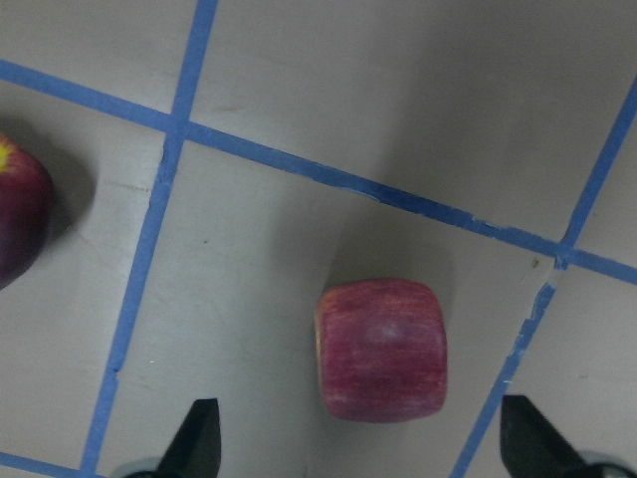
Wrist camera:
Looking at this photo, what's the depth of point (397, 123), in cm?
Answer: 25.6 centimeters.
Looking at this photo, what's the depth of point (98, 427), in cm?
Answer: 29.4 centimeters.
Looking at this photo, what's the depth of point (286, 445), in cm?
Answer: 30.6 centimeters.
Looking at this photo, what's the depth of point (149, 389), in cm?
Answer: 28.9 centimeters.
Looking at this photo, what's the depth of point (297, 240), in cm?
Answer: 27.0 centimeters.
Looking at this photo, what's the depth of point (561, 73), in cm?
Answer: 25.3 centimeters.
